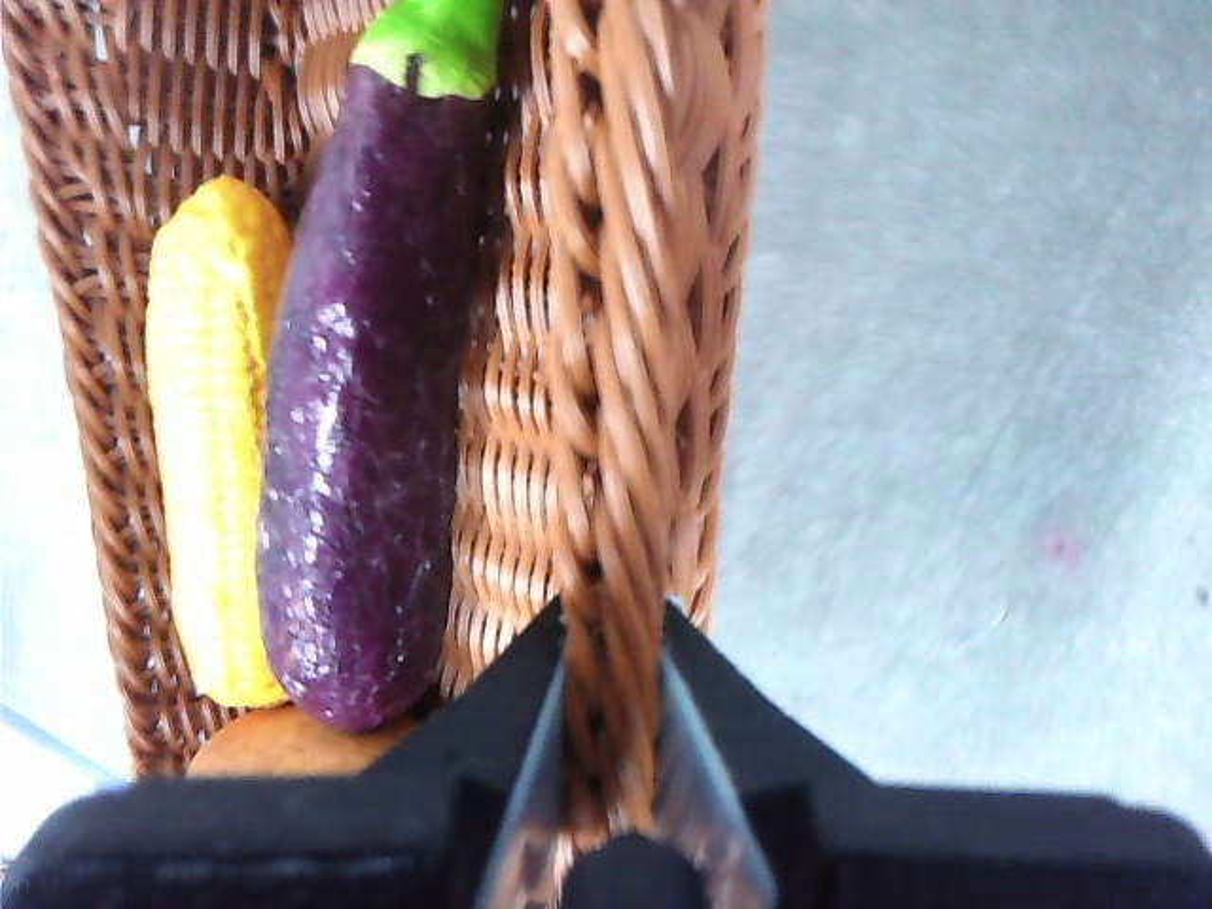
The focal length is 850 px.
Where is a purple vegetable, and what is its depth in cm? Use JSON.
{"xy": [360, 474], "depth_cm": 17.3}
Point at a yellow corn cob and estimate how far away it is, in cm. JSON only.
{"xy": [214, 434], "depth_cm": 20.1}
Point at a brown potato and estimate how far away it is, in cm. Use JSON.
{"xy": [285, 741], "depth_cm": 20.8}
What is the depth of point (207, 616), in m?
0.208
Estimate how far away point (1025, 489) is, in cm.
25.9
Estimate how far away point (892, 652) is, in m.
0.281
